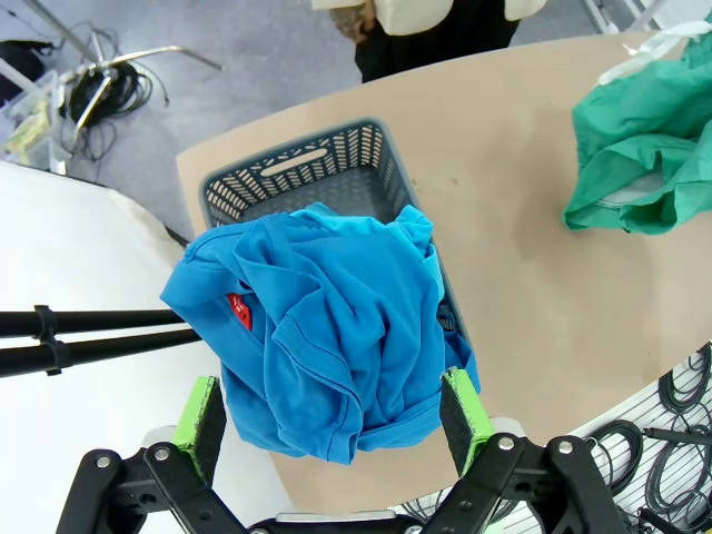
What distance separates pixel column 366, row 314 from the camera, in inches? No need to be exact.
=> roughly 12 in
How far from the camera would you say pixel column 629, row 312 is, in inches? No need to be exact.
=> roughly 20 in
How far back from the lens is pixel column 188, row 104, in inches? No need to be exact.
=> roughly 59 in
